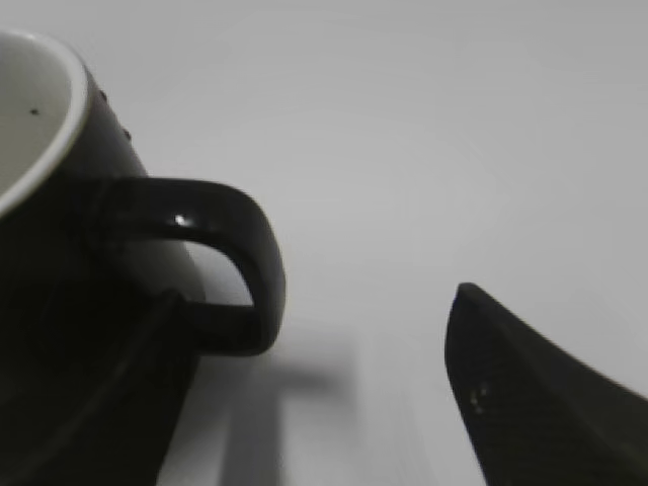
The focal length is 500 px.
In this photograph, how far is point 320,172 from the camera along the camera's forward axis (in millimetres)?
201

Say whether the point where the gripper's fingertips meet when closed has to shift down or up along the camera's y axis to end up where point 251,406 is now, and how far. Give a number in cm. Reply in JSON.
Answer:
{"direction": "down", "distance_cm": 2.6}

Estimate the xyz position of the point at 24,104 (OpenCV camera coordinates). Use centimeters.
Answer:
(-7.5, -3.0, 12.4)

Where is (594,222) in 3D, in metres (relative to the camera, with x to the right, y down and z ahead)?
(0.096, -0.001, 0.180)

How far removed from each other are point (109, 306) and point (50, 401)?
1.13 inches

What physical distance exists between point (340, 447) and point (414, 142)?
0.13m

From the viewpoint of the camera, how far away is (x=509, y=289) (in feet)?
0.54

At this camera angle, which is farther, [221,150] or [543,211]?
[221,150]

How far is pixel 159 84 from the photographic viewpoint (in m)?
0.24

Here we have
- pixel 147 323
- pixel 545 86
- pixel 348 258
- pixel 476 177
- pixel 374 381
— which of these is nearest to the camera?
pixel 147 323

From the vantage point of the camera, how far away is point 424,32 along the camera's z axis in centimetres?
26.6

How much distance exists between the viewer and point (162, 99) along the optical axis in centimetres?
23.6

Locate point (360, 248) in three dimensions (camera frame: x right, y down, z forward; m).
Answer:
(0.012, 0.008, 0.176)

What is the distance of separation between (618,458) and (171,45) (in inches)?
10.56

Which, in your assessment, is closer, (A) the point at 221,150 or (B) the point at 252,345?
(B) the point at 252,345

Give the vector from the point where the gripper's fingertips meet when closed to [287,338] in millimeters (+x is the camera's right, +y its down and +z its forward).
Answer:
(-11, 10, 33)

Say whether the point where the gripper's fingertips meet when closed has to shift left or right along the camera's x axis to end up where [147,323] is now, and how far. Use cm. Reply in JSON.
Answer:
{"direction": "left", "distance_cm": 3.4}

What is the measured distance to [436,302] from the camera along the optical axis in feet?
0.53

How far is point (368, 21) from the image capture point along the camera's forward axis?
27.5 cm

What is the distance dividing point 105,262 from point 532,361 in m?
0.08

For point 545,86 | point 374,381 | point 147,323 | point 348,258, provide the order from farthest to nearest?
point 545,86
point 348,258
point 374,381
point 147,323

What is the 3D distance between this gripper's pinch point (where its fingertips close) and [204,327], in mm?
29

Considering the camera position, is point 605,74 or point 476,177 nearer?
point 476,177

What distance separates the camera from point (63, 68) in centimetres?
10.2

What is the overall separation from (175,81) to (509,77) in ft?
0.53

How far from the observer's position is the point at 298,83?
241 millimetres
